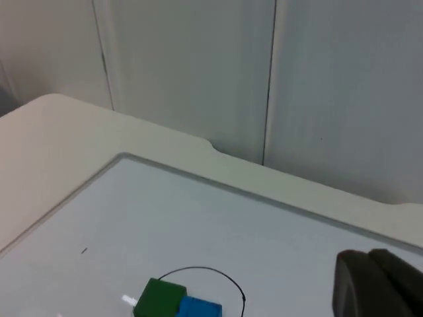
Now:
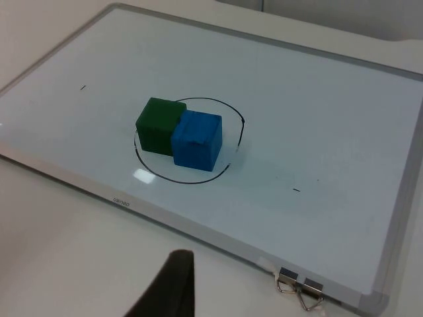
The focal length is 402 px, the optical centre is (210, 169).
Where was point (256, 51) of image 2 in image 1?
[256, 212]
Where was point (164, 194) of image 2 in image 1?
out of view
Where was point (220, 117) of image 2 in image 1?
[220, 306]
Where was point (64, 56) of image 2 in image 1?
[69, 211]
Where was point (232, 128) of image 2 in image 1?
[233, 308]
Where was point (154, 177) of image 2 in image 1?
out of view
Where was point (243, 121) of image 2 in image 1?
[244, 299]
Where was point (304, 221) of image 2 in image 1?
out of view
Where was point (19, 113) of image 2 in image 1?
[17, 279]
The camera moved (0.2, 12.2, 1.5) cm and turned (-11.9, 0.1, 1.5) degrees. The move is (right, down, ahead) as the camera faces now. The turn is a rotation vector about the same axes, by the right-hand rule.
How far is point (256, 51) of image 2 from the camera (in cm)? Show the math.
Match in image 1: (256, 212)
Lens distortion: small
With the camera's turn undone = (256, 212) rotated by (11.9, -0.1, -1.5) degrees = (255, 127)
Disparity in y = 127 − 51 = 76 px
Pixels from centre = 127 − 169 = -42 px
Depth = (focal length × move down − pixels from centre × move ahead) / disparity = (402 × 12.2 − (-42) × 1.5) / 76 = (4904.4 − (-63)) / 76 = 4967.4 / 76 = 65.4 cm
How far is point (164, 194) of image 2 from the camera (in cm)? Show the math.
Match in image 1: out of view, so can't triangulate
Depth ≈ 46.9 cm
